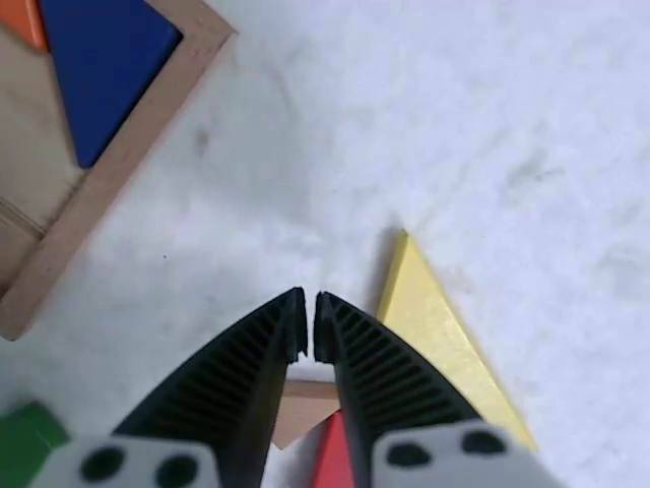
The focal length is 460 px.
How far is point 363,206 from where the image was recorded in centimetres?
14.2

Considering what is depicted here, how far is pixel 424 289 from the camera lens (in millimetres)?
142

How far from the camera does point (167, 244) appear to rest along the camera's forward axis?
145 mm

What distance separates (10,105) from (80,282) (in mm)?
55

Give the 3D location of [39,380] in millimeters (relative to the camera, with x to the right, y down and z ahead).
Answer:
(-103, 47, 159)

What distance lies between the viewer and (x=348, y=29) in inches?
4.98

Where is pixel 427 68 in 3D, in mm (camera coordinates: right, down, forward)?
(26, -50, 130)

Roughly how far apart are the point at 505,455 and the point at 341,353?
4.1cm

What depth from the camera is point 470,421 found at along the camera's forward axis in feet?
0.27

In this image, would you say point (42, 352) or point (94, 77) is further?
point (42, 352)

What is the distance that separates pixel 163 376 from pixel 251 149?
8.4 cm

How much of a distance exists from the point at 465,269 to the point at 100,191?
0.378ft

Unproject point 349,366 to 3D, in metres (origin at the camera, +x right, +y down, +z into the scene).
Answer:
(0.003, 0.026, 0.099)

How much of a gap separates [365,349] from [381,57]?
80 millimetres

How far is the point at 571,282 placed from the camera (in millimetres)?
150

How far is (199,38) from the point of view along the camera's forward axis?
123 mm

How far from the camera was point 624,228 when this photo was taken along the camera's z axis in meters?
0.14

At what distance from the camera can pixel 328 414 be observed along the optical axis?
155mm

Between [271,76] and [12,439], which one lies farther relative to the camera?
[12,439]

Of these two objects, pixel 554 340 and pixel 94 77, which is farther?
pixel 554 340

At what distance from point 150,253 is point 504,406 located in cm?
12.6
